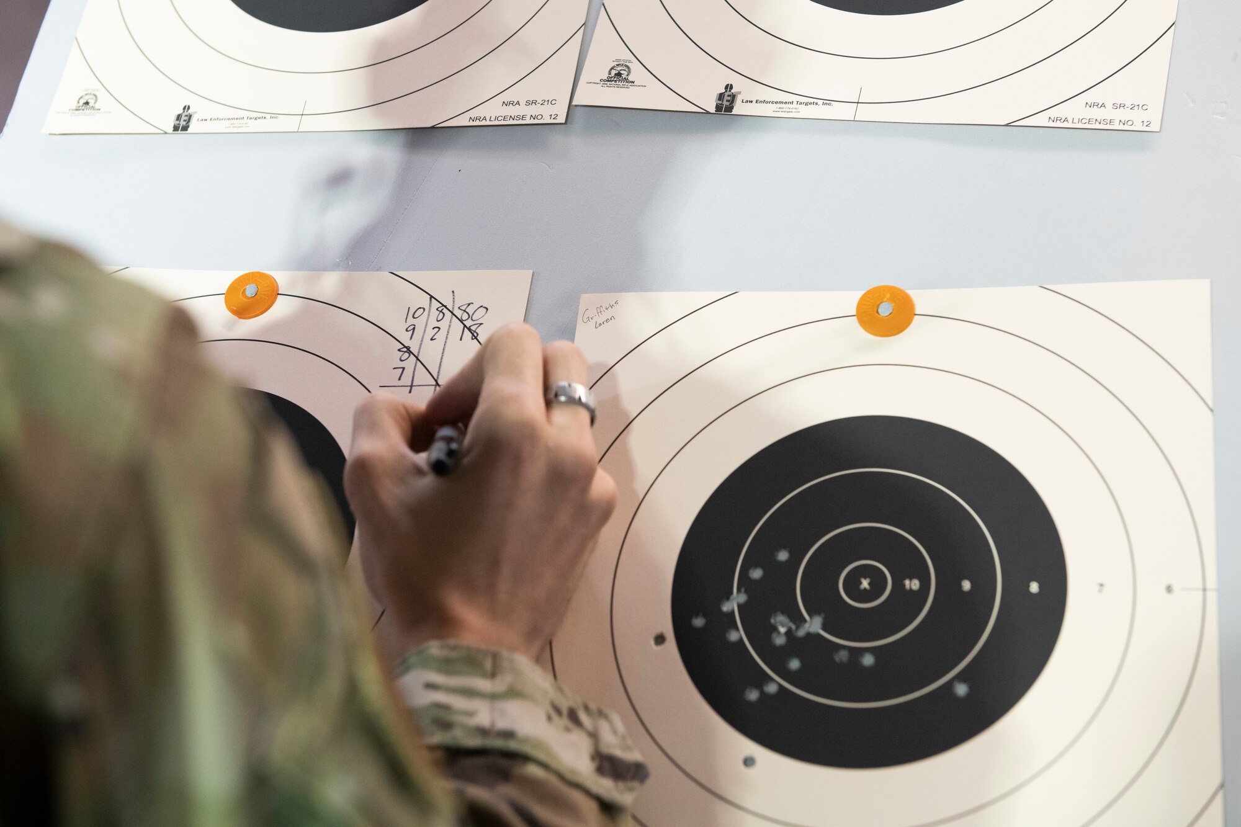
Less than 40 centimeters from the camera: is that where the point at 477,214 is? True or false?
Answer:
false
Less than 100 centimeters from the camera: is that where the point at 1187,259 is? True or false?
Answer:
true
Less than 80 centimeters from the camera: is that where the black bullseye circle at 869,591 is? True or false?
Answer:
true
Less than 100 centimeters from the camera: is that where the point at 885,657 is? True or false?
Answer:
true
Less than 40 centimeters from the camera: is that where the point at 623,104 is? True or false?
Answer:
false
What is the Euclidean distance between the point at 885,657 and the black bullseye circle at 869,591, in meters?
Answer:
0.027 meters
